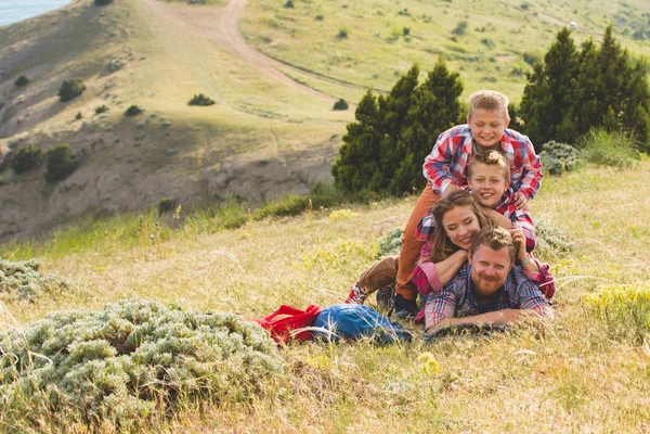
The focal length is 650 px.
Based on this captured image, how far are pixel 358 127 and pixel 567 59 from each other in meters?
5.42

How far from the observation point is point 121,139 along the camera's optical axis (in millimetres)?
50156

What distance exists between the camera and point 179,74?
210 feet

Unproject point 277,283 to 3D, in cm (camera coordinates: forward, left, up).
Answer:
(676, 49, -70)

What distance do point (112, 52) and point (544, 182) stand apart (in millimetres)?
66209

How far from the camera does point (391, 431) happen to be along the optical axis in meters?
3.14

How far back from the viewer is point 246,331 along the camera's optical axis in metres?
4.32

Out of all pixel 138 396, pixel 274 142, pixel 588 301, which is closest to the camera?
pixel 138 396

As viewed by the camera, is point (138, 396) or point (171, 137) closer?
point (138, 396)

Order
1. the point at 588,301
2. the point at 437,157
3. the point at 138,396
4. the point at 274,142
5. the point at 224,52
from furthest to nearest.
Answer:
the point at 224,52, the point at 274,142, the point at 437,157, the point at 588,301, the point at 138,396

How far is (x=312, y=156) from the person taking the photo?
125ft

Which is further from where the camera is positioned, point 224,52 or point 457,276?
point 224,52

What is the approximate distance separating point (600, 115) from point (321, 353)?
13.6m

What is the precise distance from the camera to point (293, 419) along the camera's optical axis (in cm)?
346

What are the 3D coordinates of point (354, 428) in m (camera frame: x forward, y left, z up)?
(3.21, -0.15, -1.05)

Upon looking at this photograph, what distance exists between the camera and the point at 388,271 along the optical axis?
5.80 meters

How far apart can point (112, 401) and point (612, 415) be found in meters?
2.52

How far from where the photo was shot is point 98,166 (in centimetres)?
4906

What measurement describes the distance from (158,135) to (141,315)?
46713 millimetres

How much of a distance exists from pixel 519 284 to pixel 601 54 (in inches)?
518

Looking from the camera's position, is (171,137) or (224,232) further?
(171,137)

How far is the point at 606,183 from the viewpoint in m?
12.1

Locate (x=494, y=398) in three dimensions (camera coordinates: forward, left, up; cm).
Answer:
(343, -90, -97)
